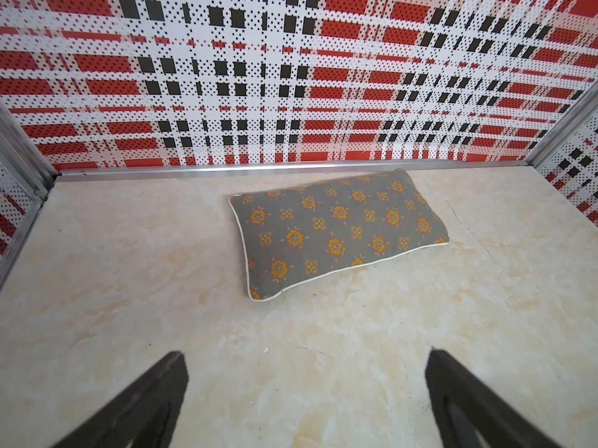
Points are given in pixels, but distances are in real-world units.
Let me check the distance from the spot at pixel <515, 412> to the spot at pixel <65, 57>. Approximately 55.0 centimetres.
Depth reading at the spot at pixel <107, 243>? 38.7 centimetres from the camera.
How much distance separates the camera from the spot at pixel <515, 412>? About 6.4 centimetres from the camera.
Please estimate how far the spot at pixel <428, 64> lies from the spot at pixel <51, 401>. About 73.3 centimetres apart.
